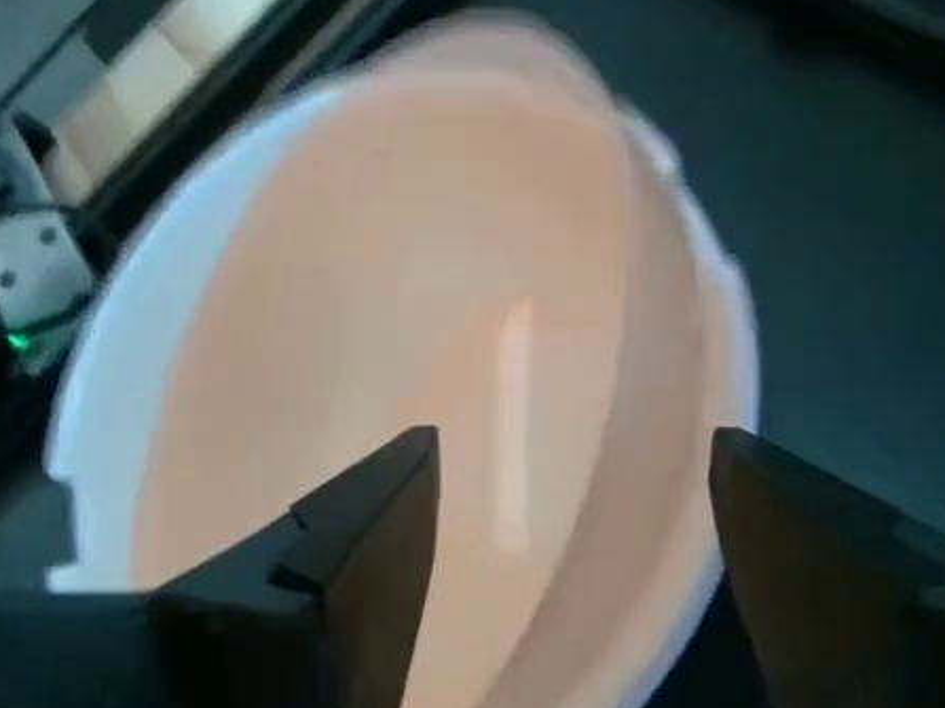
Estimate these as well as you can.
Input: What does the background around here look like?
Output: A dark, plain surface
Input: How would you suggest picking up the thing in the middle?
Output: Close the fingers slowly on its edge and use a light grip, since it's not clear how sturdy it is.
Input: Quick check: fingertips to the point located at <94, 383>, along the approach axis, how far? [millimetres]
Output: 77 millimetres.
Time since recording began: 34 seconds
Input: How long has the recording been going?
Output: It has been going for 34 seconds.
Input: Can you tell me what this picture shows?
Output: It's a blurry close-up of a rounded, peach-coloured object with a pale white rim, seen between two dark gripper fingers.
